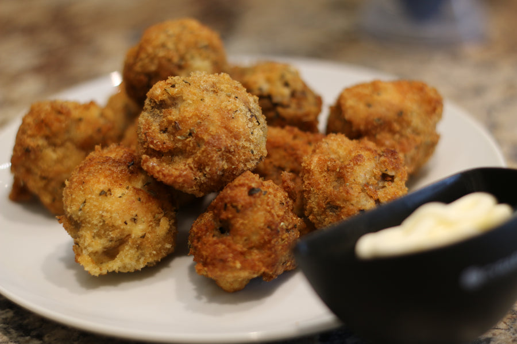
est. distance the white dipping sauce near (436, 226) to the breaded mushroom near (118, 213):
108 mm
the spot at (379, 273) depth estimate:
196 mm
front-most of the white dipping sauce, the breaded mushroom near (118, 213):
the white dipping sauce
the spot at (159, 190) z distance from camera:
265 mm
the spot at (495, 259) depth estimate:
198 mm
the spot at (393, 160) distance to camera:
265 mm
the spot at (393, 160) ↔ the spot at (495, 259) distance:
74 mm
